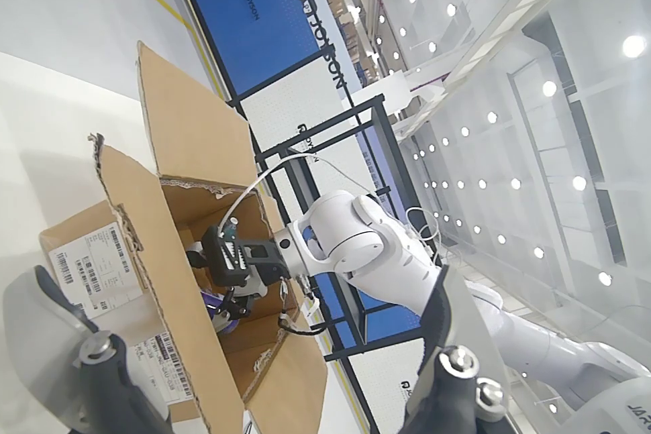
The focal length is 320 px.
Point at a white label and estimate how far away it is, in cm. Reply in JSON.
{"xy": [92, 268], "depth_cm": 31.7}
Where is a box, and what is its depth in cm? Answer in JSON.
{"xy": [266, 369], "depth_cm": 37.1}
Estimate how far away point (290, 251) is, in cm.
42.4
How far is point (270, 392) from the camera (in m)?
0.35
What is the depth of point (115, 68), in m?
1.73
